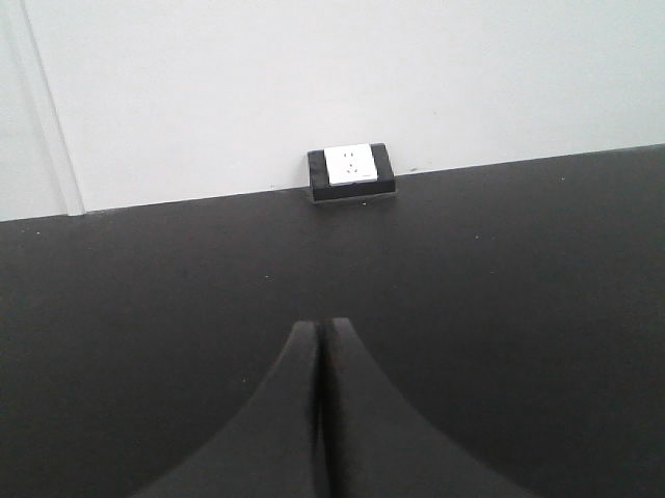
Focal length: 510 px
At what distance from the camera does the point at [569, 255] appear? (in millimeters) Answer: 629 millimeters
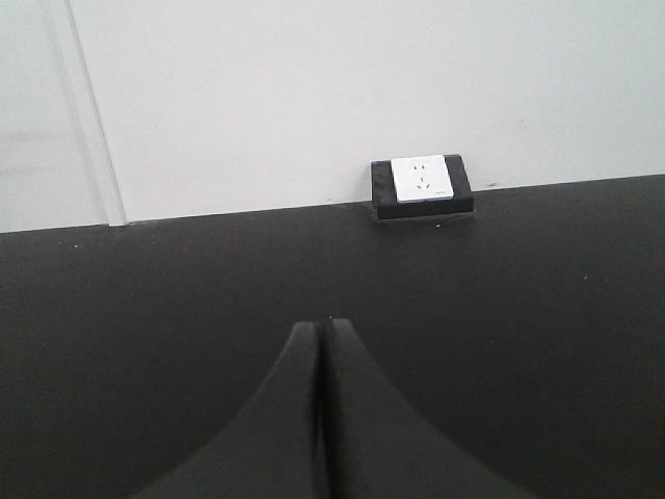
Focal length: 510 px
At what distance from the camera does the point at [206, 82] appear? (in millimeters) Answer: 780 millimeters
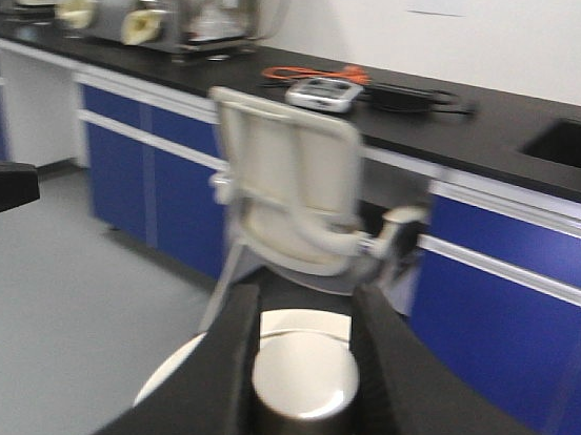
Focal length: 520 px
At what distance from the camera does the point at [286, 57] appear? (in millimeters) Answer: 2033 millimeters
